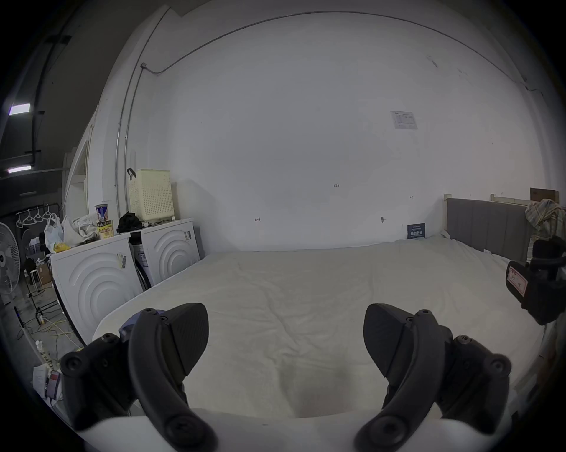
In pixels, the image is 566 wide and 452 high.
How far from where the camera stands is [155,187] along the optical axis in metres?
1.184

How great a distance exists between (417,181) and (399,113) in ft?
1.881

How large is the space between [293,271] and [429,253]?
822 millimetres

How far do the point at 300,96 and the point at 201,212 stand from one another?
135.1cm

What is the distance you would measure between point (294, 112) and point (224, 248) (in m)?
1.322

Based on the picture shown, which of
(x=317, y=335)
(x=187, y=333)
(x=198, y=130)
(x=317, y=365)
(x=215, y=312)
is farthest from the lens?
(x=198, y=130)

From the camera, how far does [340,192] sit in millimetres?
1169

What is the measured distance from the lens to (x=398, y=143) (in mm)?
990

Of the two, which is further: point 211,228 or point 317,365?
point 211,228

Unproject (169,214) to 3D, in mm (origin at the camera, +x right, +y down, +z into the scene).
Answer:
(-1067, -118, 1345)

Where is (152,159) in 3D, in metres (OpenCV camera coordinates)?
(-1.603, -0.829, 1.550)

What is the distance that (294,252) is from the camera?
116.1 centimetres

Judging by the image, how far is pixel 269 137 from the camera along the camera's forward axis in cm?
121.8

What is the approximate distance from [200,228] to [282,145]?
1.074m

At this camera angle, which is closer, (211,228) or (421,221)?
(421,221)

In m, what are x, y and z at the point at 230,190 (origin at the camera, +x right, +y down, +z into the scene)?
(-0.449, -0.306, 1.369)

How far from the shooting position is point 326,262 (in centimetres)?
93.0

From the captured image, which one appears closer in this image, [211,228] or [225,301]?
[225,301]

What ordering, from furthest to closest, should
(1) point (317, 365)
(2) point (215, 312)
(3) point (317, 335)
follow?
(2) point (215, 312) → (3) point (317, 335) → (1) point (317, 365)

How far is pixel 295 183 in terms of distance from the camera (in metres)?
1.237

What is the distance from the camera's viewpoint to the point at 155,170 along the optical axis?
3.829 feet

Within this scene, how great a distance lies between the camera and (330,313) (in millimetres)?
492

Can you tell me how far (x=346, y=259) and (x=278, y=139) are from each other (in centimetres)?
100.3
